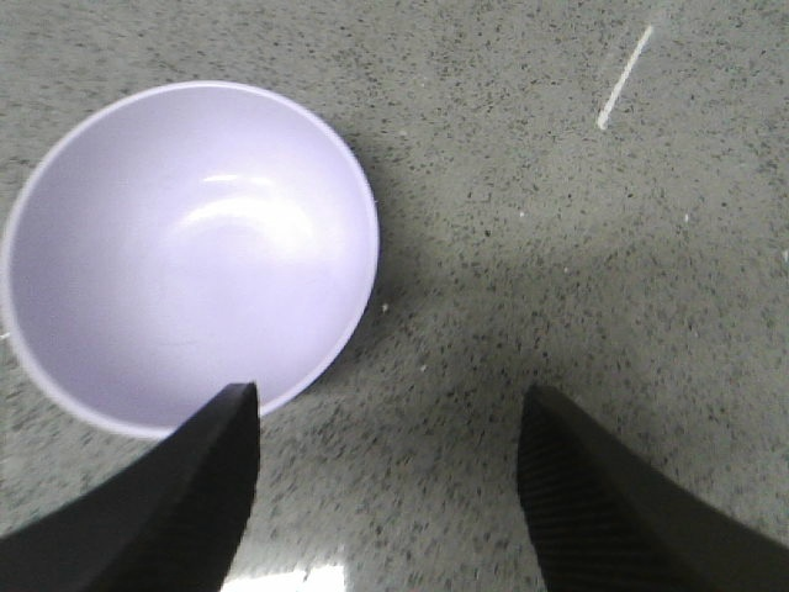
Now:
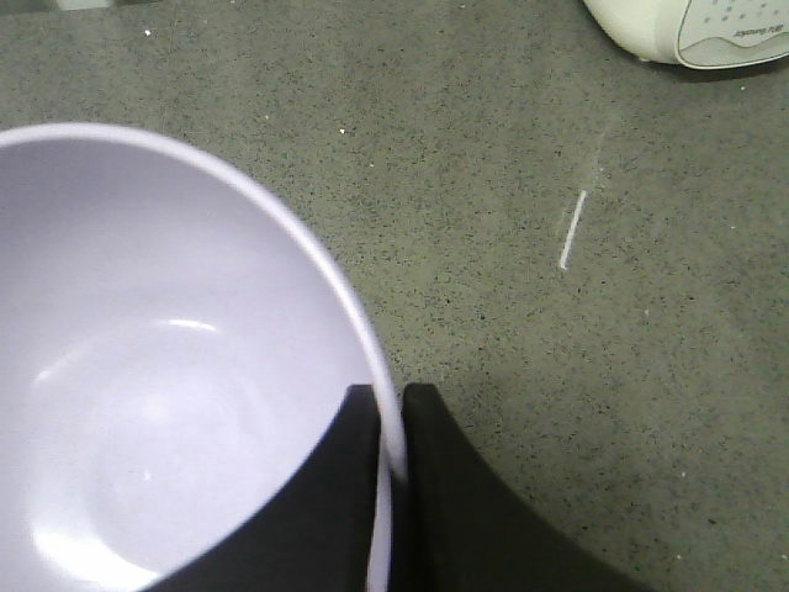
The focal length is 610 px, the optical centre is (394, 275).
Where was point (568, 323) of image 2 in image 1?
[669, 274]
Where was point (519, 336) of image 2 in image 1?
[594, 293]
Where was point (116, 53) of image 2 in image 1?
out of view
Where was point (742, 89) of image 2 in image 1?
out of view
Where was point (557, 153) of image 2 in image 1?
out of view
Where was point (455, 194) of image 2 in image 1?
[500, 50]
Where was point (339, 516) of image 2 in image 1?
on the gripper
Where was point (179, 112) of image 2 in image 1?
out of view
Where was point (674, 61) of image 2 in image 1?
out of view
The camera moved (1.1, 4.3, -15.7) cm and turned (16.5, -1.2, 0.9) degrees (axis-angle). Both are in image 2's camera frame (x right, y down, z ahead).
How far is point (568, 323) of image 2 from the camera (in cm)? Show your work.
Match in image 1: (669, 274)
Lens distortion: small
Corrected for the turn = (669, 274) rotated by (-16.5, 1.2, -0.9) degrees = (698, 451)
Shift in x = 698 - 568 = 130 px
Pixels from centre = 698 - 394 = 304 px
Depth = (focal length * move right - pixels from centre * move ahead) / shift = (610 * 1.1 - 304 * (-15.7)) / 130 = (671 - (-4772.8)) / 130 = 5443.8 / 130 = 41.9 cm
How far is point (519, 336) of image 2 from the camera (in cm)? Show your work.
Match in image 1: (594, 293)
Lens distortion: small
Corrected for the turn = (594, 293) rotated by (-16.5, 1.2, -0.9) degrees = (621, 473)
Shift in y = 473 - 336 = 137 px
Pixels from centre = 473 - 275 = 198 px
Depth = (focal length * move down - pixels from centre * move ahead) / shift = (610 * 4.3 - 198 * (-15.7)) / 137 = (2623 - (-3108.6)) / 137 = 5731.6 / 137 = 41.8 cm
